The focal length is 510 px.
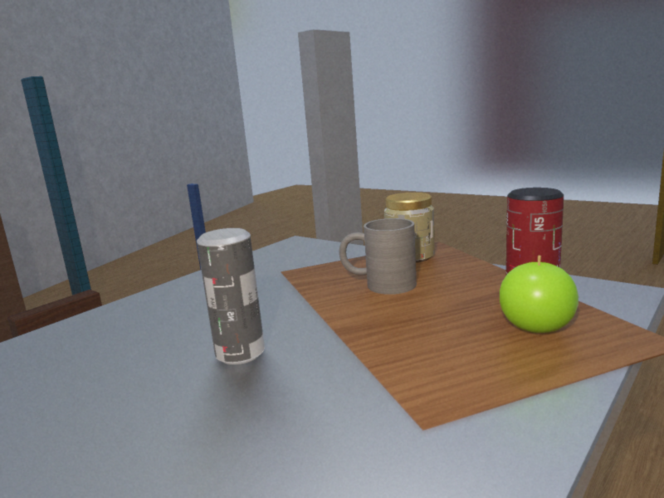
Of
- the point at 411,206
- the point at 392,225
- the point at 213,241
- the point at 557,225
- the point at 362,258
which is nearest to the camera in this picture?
the point at 213,241

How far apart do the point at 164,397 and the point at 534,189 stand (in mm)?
497

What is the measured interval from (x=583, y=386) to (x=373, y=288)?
11.80 inches

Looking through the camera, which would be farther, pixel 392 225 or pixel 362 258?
pixel 362 258

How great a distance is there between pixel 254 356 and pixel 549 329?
30.2 centimetres

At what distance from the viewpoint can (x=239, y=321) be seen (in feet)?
1.687

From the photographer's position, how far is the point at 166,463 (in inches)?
15.33

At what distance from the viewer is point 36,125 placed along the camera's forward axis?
210.1 centimetres

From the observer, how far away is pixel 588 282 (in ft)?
2.184

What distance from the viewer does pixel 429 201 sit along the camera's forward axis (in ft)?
2.552

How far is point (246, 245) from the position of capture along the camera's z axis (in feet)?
1.657

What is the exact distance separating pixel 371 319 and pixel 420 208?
23.5cm

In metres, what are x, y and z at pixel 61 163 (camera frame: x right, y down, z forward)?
(-1.125, -0.354, 2.135)

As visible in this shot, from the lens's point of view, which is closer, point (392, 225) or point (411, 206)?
point (392, 225)

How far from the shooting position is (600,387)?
44.0 cm

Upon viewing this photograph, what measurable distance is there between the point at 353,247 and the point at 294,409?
0.487 meters

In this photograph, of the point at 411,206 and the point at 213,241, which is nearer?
the point at 213,241

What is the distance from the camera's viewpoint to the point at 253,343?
52.8cm

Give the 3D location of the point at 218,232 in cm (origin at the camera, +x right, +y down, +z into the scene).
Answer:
(-11.5, -1.6, 52.0)

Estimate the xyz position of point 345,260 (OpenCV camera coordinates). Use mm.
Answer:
(19, 15, 705)

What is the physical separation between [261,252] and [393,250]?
13.08 inches

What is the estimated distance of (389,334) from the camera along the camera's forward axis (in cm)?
56.5

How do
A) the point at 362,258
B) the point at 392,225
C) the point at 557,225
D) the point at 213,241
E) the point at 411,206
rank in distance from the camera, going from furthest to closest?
the point at 362,258 → the point at 411,206 → the point at 392,225 → the point at 557,225 → the point at 213,241
